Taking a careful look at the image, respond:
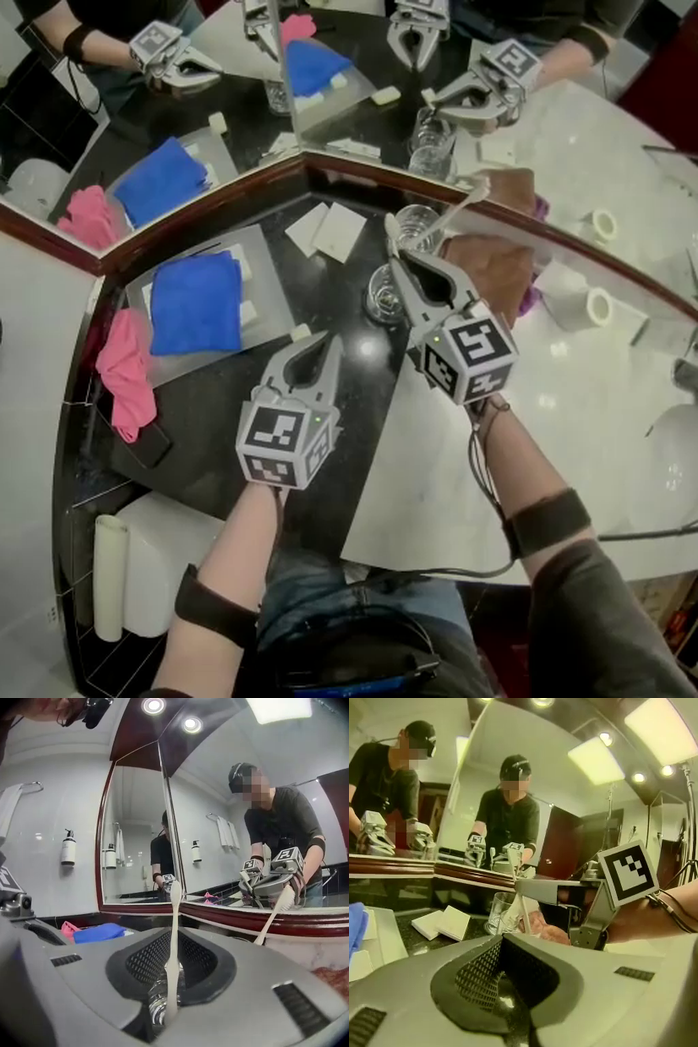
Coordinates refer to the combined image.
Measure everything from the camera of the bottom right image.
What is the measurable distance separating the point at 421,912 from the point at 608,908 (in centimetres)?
37.0

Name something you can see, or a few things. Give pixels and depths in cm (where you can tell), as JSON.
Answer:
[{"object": "cup", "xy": [498, 912], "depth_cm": 27.8}, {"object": "toothbrush", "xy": [525, 917]}]

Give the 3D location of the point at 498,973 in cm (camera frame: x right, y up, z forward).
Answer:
(-1.8, -8.7, 9.2)

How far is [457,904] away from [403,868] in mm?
167

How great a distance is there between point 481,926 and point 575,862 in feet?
7.024

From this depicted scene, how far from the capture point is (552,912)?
0.214m

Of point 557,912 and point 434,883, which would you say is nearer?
point 557,912

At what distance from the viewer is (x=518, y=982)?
8.2 cm

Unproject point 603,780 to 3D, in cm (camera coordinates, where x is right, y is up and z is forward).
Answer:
(70.4, 76.2, 88.3)

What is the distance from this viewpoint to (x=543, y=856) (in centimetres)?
196.6

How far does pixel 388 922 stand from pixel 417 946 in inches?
2.69

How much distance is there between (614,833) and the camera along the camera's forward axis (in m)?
1.557

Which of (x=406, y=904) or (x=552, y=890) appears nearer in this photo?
(x=552, y=890)

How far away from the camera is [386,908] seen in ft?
0.580

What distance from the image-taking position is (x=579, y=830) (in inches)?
82.98

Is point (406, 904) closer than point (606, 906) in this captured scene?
No

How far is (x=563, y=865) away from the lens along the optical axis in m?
2.092

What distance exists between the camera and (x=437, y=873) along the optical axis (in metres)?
0.272
